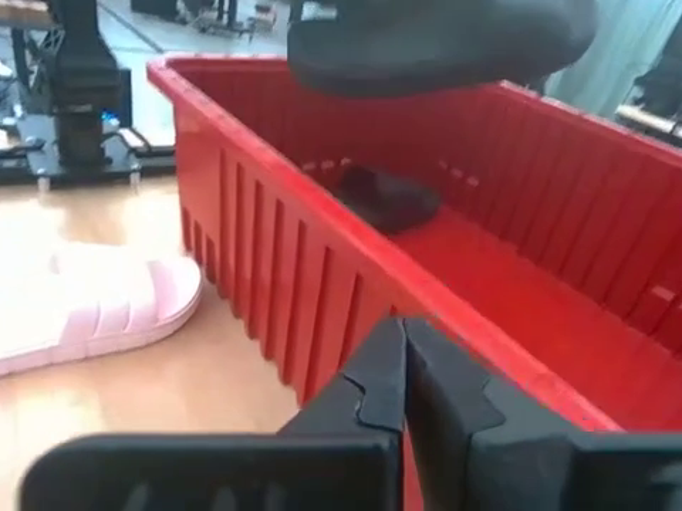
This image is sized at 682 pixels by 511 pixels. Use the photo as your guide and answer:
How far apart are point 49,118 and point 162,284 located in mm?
444

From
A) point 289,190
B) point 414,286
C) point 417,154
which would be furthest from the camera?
point 417,154

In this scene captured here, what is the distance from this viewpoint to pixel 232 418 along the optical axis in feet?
1.242

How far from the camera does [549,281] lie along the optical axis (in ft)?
1.980

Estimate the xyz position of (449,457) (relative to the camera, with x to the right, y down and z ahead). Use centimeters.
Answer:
(1.7, 3.1, 7.1)

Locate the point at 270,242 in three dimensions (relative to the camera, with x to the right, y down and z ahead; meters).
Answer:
(-0.054, -0.011, 0.366)

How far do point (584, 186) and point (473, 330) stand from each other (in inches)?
17.66

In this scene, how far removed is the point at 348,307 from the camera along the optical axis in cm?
29.2

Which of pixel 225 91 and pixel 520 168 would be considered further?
pixel 520 168

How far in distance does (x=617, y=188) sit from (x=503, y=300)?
186 mm

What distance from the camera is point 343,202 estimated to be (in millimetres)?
649

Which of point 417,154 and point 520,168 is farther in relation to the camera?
point 417,154

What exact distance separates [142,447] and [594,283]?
2.076 ft

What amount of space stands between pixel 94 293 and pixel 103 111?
33.0cm

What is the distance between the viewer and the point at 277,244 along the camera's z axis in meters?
0.360

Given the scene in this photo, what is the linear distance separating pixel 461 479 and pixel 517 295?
54.6 cm

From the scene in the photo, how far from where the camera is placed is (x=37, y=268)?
0.473 meters

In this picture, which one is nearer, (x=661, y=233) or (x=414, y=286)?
(x=414, y=286)

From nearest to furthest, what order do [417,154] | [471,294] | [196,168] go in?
[196,168] → [471,294] → [417,154]

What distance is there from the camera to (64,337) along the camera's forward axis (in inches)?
14.92

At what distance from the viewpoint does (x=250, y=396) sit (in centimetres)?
40.1

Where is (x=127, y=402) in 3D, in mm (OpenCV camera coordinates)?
(-168, 116, 372)

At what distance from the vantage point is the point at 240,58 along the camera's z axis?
1.654 ft
